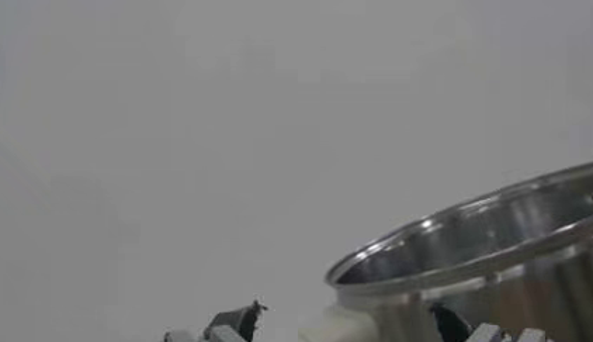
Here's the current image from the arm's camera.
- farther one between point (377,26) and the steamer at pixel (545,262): point (377,26)
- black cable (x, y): can't see any black cable
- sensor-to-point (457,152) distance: 78 cm
